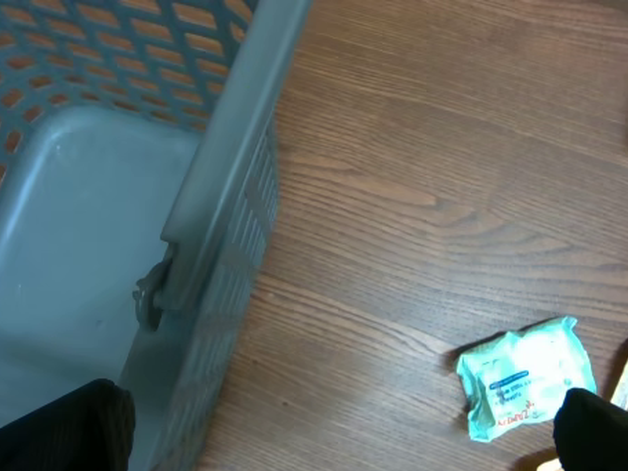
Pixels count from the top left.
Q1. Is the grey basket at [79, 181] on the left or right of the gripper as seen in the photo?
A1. Left.

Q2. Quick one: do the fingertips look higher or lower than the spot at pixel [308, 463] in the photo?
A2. Higher.

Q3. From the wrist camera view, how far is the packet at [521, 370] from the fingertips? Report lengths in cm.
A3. About 31.6 cm.

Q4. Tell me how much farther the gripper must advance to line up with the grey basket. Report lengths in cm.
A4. About 31.1 cm.

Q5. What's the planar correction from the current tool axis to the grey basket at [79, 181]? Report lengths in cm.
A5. Left by 23.1 cm, then down by 4.8 cm.

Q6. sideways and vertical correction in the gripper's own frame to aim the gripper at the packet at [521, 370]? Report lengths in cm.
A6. Right by 14.9 cm, then down by 17.8 cm.

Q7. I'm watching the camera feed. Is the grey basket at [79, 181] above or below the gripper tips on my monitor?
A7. Above.

